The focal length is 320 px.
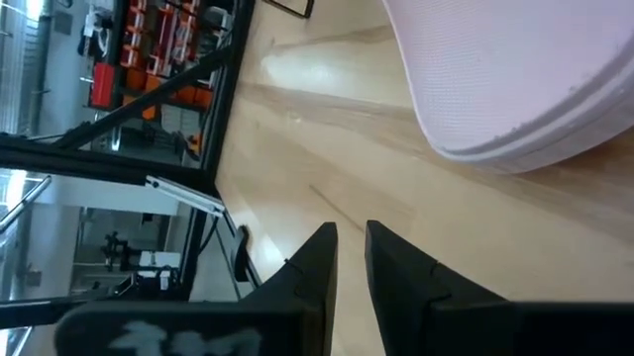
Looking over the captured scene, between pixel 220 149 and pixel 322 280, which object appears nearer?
pixel 322 280

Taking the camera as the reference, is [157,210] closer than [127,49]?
No

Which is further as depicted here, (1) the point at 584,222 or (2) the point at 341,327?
(2) the point at 341,327

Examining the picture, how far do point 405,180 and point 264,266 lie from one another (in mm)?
191

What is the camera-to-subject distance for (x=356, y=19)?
225mm

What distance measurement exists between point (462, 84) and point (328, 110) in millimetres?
144

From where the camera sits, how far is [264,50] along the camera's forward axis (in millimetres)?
423

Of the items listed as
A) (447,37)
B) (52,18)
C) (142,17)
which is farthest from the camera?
(52,18)

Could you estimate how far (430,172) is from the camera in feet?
0.479

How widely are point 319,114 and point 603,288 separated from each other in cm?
20.0

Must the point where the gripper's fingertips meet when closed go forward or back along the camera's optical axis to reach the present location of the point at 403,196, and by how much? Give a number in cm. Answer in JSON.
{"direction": "forward", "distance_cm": 4.9}

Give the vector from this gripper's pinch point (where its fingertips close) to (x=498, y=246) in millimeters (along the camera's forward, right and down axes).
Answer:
(4, 54, 5)

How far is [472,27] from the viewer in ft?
0.342

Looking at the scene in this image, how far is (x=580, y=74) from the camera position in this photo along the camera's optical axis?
72 millimetres

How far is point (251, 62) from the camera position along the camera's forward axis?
473mm

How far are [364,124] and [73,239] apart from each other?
561.5 cm

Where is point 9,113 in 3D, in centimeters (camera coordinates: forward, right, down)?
(394.9, -385.7, -83.2)

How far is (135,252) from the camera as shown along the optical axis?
4722 mm

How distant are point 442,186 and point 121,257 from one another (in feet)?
17.978

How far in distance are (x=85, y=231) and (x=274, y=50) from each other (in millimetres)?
5422

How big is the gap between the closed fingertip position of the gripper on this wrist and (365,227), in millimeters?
74

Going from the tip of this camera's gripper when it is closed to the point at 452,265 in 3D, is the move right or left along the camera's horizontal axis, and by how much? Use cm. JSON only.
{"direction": "right", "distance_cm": 4.4}

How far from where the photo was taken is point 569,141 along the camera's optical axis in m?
0.079

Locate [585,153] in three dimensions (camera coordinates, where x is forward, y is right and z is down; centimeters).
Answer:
(9.5, 8.1, -0.8)

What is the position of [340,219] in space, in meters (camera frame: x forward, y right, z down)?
(0.203, 0.014, 0.025)

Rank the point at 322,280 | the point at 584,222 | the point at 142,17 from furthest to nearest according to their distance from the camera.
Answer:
the point at 142,17
the point at 584,222
the point at 322,280

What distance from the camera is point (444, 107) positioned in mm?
109
